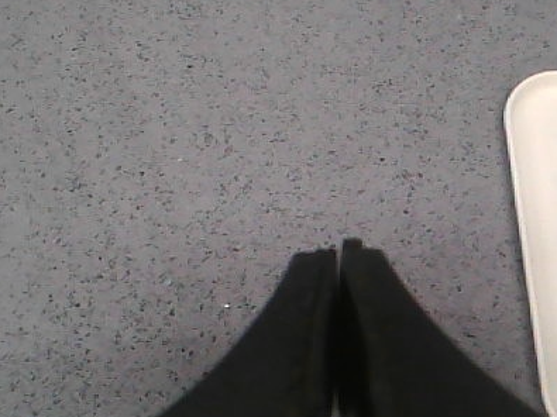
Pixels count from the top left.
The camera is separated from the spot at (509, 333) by 14.5 in.
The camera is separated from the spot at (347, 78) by 17.2 in.
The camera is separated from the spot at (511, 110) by 16.1 in.
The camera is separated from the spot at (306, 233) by 15.7 in.
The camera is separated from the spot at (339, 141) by 16.5 in.
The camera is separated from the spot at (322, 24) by 17.9 in.
